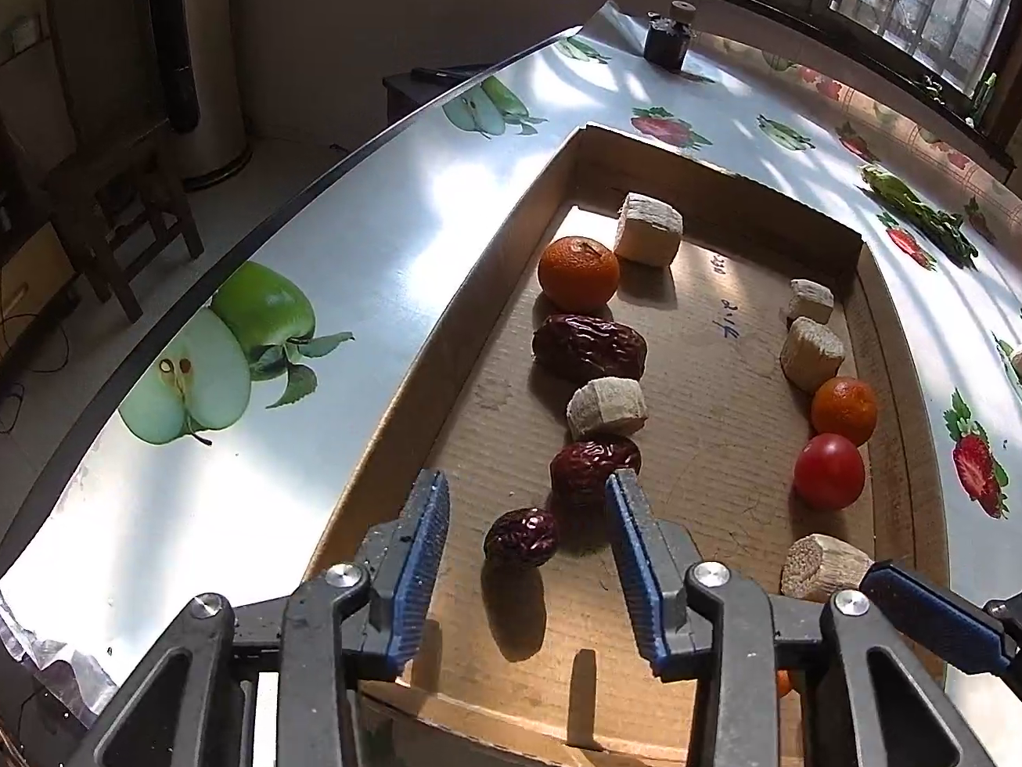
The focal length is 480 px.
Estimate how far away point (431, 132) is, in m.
0.270
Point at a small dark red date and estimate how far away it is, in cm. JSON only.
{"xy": [520, 538], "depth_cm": 12.5}
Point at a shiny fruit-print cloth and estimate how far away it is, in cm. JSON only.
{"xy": [257, 330], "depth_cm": 17.1}
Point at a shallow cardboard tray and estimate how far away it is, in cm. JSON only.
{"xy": [405, 393], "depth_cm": 13.9}
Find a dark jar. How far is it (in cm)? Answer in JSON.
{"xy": [671, 37], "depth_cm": 50.5}
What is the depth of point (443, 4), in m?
1.119
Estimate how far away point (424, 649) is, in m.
0.123
